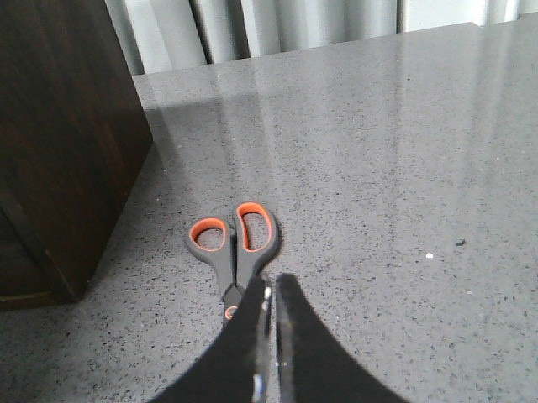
<question>Are the gripper fingertips closer than 10in to the scissors?</question>
<answer>yes</answer>
